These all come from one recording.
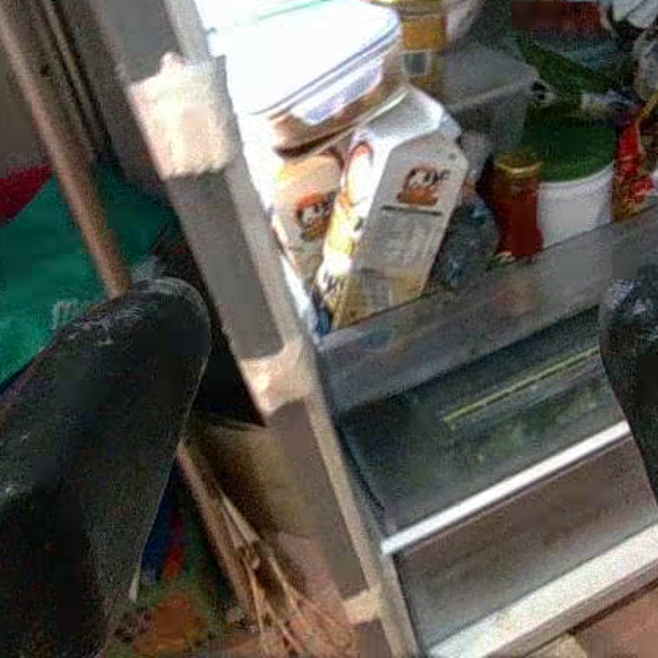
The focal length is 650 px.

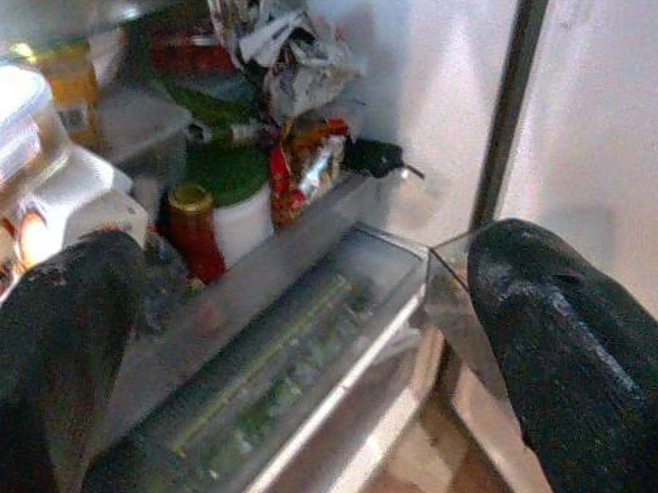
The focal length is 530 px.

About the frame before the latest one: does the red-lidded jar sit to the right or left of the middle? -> right
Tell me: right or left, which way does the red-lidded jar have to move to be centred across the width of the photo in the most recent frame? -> right
